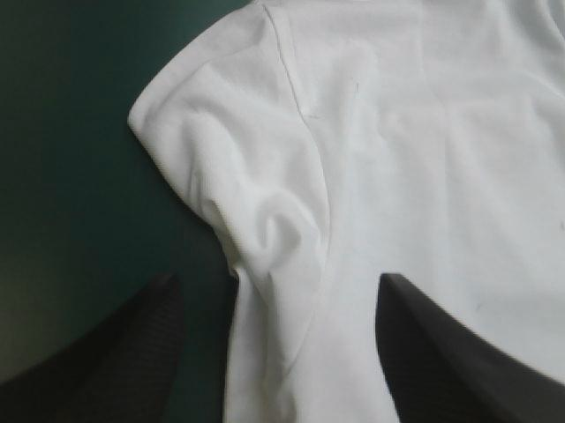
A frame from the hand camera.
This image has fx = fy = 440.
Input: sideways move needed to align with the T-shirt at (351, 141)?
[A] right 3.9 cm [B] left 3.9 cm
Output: A
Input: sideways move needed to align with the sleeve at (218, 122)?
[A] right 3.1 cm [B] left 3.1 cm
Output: B
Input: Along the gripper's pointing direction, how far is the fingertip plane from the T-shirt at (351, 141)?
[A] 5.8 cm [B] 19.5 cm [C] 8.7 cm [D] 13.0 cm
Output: D
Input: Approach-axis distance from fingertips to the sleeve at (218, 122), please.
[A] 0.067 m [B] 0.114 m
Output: B
